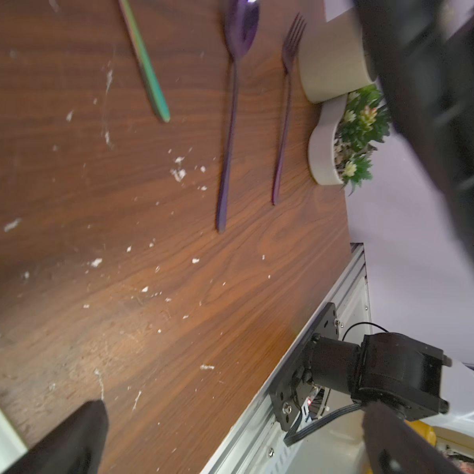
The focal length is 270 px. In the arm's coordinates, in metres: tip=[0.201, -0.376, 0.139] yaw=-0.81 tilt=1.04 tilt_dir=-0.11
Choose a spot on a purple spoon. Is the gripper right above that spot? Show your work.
Purple spoon: pixel (238, 35)
Spot straight below the gripper: (86, 360)
Offset right in the picture ≈ 0.100 m
Offset up in the picture ≈ 0.262 m
Picture right, in the arm's axes = (cos(yaw), sin(yaw)) = (cos(-0.81), sin(-0.81)) = (0.689, -0.724)
Picture up, in the arm's axes = (-sin(yaw), cos(yaw)) = (0.724, 0.689)
Move = offset right · picture right + offset up · picture up = 0.100 · (0.689, -0.724) + 0.262 · (0.724, 0.689) = (0.259, 0.108) m
Target = tip + move = (0.201, -0.376) + (0.259, 0.108) = (0.460, -0.268) m
Distance to move = √(0.259² + 0.108²) = 0.281 m
Lined up (within 0.02 m)? 0.281 ≥ 0.02, so no
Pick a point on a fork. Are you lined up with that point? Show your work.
Fork: pixel (291, 45)
Spot straight below the gripper: (86, 360)
Offset right in the picture ≈ 0.211 m
Offset up in the picture ≈ 0.333 m
Picture right, in the arm's axes = (cos(yaw), sin(yaw)) = (cos(-0.81), sin(-0.81)) = (0.689, -0.724)
Picture up, in the arm's axes = (-sin(yaw), cos(yaw)) = (0.724, 0.689)
Move = offset right · picture right + offset up · picture up = 0.211 · (0.689, -0.724) + 0.333 · (0.724, 0.689) = (0.386, 0.077) m
Target = tip + move = (0.201, -0.376) + (0.386, 0.077) = (0.587, -0.299) m
Distance to move = √(0.386² + 0.077²) = 0.394 m
Lined up (within 0.02 m)? 0.394 ≥ 0.02, so no
